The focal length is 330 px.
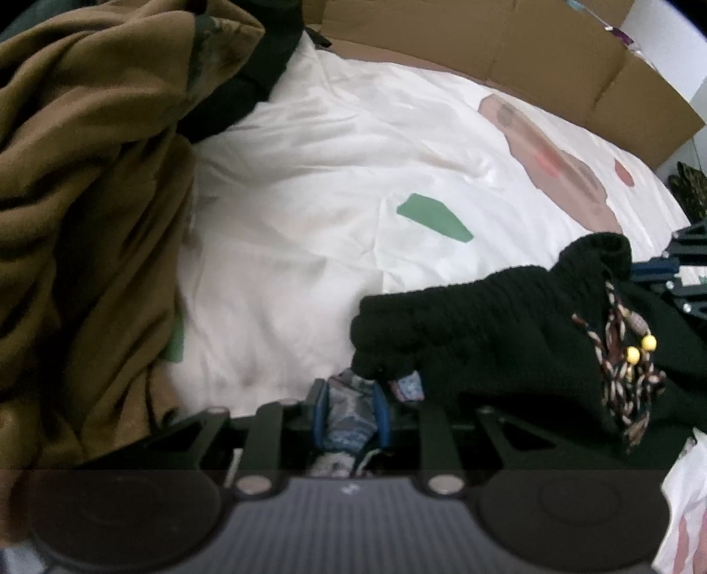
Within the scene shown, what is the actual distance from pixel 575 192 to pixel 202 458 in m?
0.42

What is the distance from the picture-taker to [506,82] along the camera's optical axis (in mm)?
433

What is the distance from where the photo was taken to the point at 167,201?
126 mm

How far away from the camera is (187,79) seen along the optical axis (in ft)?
0.32

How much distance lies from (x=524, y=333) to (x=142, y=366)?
18.1cm

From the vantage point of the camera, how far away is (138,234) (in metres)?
0.12

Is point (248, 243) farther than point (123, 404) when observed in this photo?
Yes

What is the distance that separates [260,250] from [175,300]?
55 mm

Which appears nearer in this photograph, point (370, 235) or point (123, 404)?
point (123, 404)

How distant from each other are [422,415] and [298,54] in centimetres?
32.3

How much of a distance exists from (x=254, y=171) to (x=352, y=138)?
0.08m

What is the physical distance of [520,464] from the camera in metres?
0.06

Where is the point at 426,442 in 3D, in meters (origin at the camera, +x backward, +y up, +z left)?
(-0.076, -0.033, -0.019)

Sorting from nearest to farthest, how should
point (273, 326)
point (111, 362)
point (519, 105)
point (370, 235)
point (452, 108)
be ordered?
1. point (111, 362)
2. point (273, 326)
3. point (370, 235)
4. point (452, 108)
5. point (519, 105)

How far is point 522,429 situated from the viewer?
0.08m

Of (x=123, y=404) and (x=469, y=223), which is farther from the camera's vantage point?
(x=469, y=223)

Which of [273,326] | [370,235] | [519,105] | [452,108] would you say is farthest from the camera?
[519,105]

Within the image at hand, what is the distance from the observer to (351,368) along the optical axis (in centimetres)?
15.4

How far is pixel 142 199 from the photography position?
0.11m

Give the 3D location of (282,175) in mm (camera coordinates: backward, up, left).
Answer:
(-209, 89, 46)

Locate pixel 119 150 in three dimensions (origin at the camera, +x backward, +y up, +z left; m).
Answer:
(-0.091, 0.058, 0.085)

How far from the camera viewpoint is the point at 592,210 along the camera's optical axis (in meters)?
0.31

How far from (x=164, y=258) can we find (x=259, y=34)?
11.8cm
